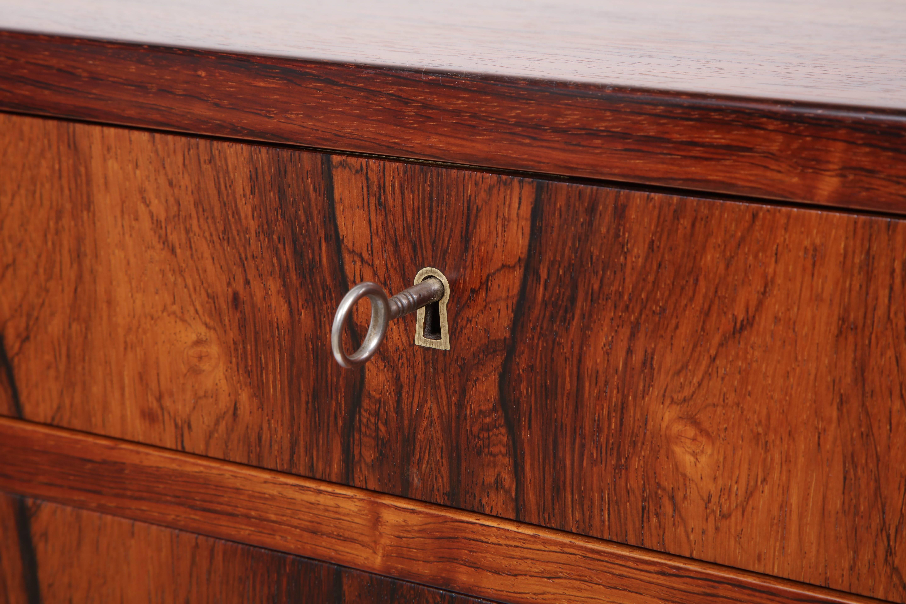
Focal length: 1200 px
- the brass keyhole escutcheon distance from lens: 36.3 cm.
- longest extent of the brass keyhole escutcheon: 2.4 cm.
